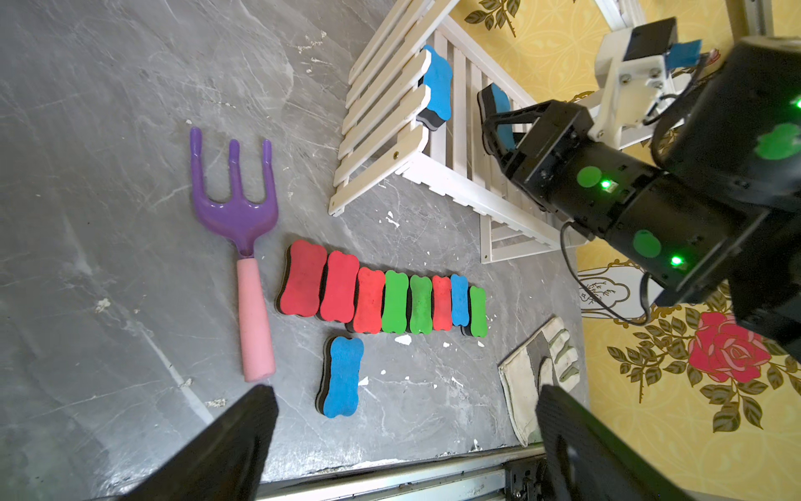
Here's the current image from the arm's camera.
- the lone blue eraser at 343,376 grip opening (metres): 0.04
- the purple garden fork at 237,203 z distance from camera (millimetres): 273
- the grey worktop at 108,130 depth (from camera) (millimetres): 232
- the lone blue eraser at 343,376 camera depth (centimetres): 29
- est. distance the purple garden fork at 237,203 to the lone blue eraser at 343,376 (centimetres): 19
